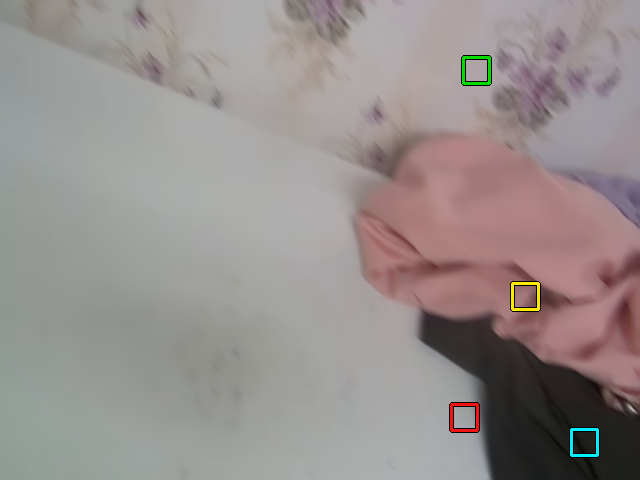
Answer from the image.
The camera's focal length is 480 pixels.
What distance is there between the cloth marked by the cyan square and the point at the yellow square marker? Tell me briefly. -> Roughly 99 millimetres.
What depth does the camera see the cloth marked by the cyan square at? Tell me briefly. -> I'd say 328 millimetres.
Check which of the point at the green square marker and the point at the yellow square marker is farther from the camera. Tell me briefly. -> The point at the green square marker is deeper.
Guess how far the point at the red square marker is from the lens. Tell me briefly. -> I'd say 353 millimetres.
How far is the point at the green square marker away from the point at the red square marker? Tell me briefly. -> Approximately 293 millimetres.
